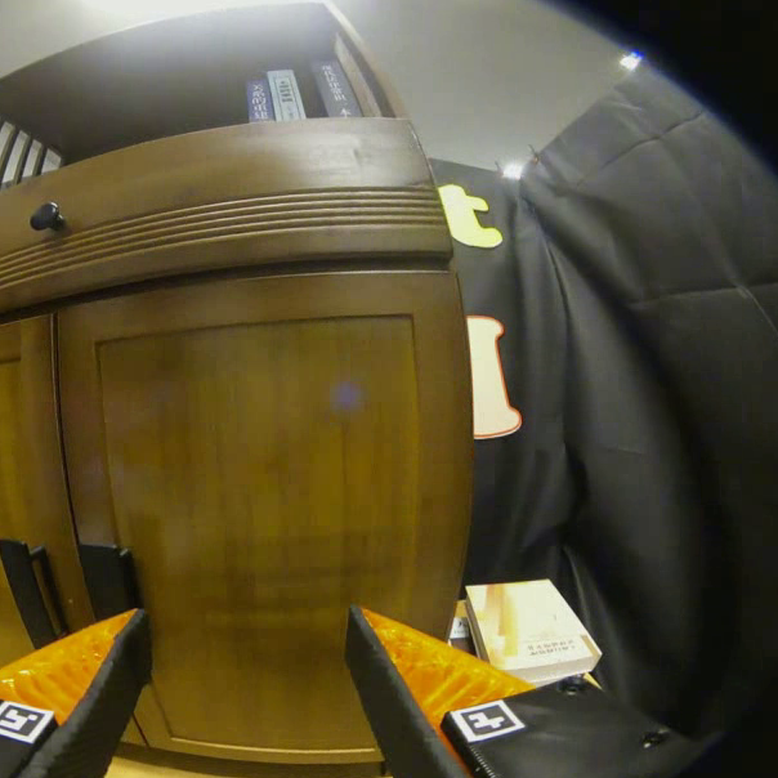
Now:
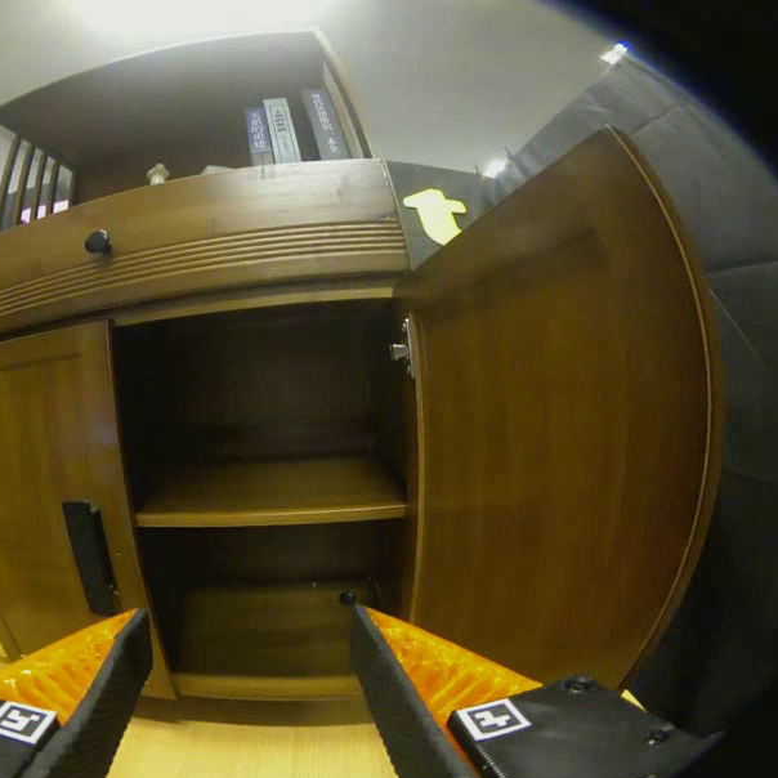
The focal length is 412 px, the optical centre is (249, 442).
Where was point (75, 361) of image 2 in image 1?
[17, 364]
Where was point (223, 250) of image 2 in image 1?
[202, 221]
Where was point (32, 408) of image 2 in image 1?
out of view
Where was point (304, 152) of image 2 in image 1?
[313, 123]
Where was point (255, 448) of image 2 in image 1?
hidden
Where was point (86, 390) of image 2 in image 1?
[27, 401]
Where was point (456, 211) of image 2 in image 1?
[478, 209]
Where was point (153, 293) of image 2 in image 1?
[109, 276]
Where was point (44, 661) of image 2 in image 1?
on the gripper
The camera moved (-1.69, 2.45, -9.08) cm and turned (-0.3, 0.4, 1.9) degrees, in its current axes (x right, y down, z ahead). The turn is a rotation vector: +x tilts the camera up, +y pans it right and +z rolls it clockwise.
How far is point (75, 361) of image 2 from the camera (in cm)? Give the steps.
In image 1: (17, 364)
Lens distortion: too large to triangulate
Depth ≈ 37.0 cm
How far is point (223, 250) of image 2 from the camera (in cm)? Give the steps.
In image 1: (202, 221)
Lens distortion: too large to triangulate
Depth ≈ 32.8 cm
